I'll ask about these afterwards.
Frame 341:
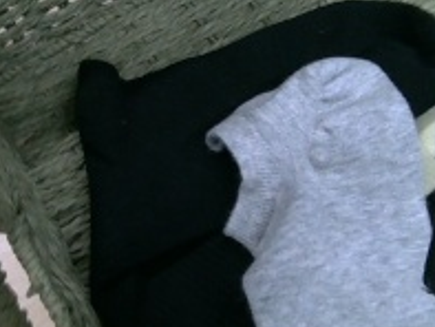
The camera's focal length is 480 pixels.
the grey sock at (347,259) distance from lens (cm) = 17.5
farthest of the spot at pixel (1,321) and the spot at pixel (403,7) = spot at pixel (403,7)
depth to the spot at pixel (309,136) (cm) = 17.8
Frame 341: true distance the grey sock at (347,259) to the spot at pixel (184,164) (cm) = 7.1
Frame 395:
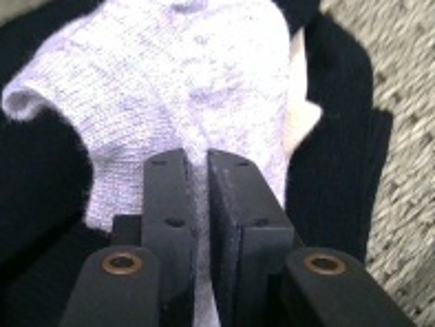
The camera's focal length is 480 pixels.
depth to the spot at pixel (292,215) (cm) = 16.9
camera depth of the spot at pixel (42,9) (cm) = 17.4
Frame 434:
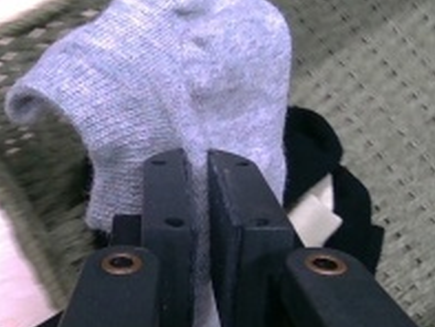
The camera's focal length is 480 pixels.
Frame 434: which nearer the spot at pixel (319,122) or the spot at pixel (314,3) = spot at pixel (319,122)
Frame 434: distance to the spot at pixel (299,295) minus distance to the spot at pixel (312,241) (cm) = -19.8
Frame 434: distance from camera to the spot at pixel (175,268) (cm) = 8.2
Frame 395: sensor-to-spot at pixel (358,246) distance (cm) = 17.8
